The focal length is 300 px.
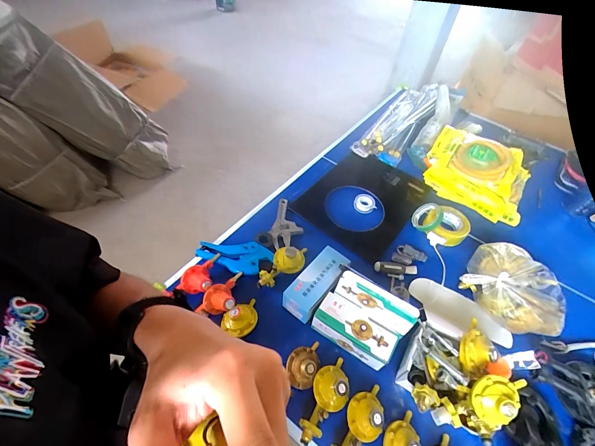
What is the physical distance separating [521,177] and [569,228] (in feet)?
0.799

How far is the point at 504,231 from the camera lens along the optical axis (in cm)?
100.4

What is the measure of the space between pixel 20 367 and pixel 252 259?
65.0 cm

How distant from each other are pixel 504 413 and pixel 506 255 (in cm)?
43.2

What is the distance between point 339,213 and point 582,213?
877 mm

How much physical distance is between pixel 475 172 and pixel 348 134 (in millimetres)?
539

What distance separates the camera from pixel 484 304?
758mm

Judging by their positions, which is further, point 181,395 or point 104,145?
point 104,145

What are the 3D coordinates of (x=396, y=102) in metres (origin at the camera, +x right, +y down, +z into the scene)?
(0.482, -0.583, 1.448)

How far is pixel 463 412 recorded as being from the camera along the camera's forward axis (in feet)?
1.779

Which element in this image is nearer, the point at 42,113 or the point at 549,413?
the point at 549,413

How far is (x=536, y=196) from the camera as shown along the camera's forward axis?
112.5 centimetres

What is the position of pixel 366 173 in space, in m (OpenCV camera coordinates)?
(0.278, -0.202, 1.206)

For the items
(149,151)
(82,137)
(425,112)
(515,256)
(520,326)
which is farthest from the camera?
(149,151)

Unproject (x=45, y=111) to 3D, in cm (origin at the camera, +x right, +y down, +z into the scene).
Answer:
(-138.9, -61.7, 164.4)

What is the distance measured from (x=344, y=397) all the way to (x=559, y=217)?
41.58 inches

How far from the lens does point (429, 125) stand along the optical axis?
1225 millimetres

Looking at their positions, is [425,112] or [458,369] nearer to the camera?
[458,369]

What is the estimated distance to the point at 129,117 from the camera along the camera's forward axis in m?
2.054

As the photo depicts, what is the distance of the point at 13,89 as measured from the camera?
155.6 centimetres

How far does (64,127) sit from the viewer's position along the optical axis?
1776 millimetres

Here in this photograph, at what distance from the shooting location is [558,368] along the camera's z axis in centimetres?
66.1

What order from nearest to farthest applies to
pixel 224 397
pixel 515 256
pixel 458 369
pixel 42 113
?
pixel 224 397, pixel 458 369, pixel 515 256, pixel 42 113
